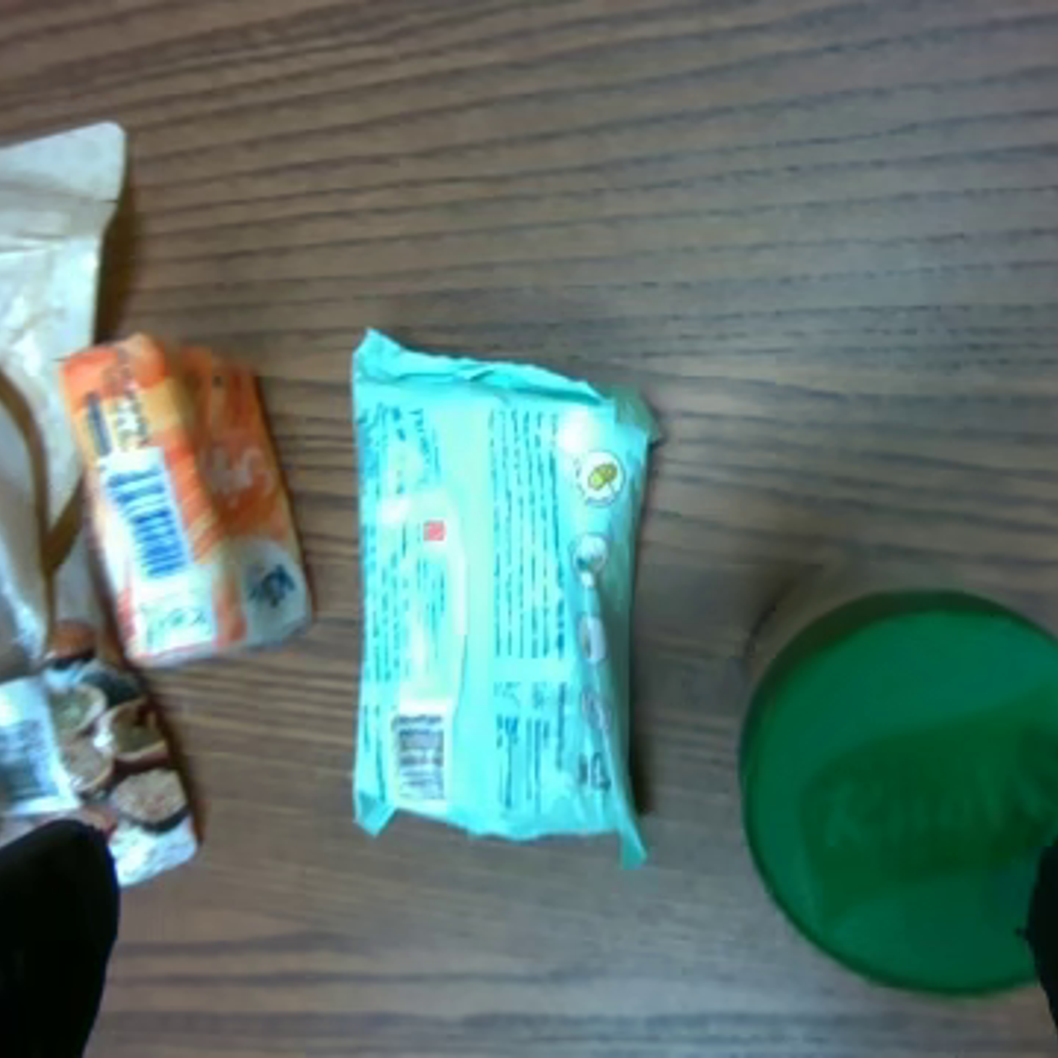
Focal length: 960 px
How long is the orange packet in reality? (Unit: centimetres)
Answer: 7.4 centimeters
